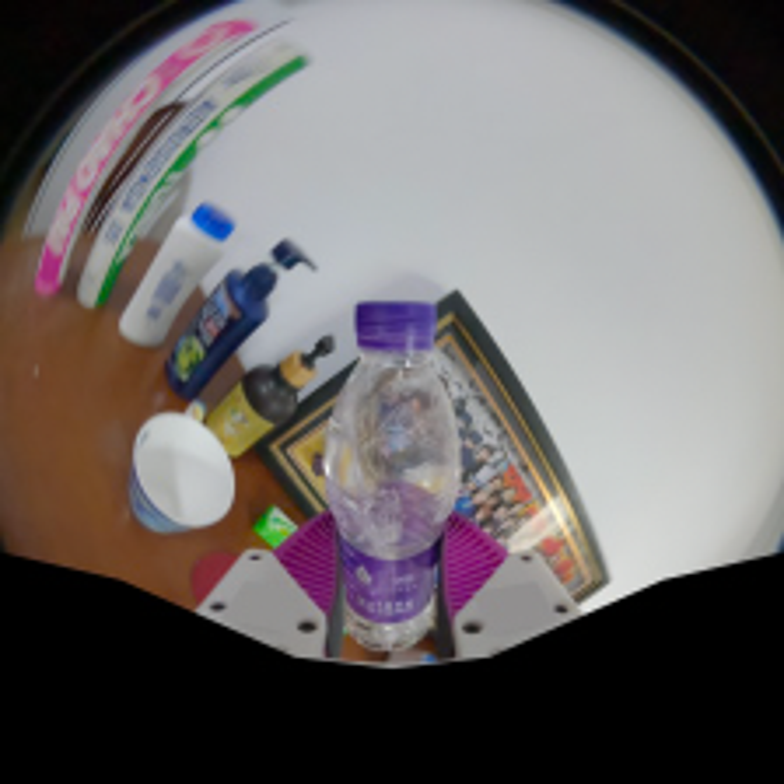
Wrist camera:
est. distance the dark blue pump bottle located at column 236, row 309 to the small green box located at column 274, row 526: 25.3 centimetres.
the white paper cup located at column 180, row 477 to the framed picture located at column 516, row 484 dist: 41.1 centimetres.
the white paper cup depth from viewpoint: 22.7 centimetres.
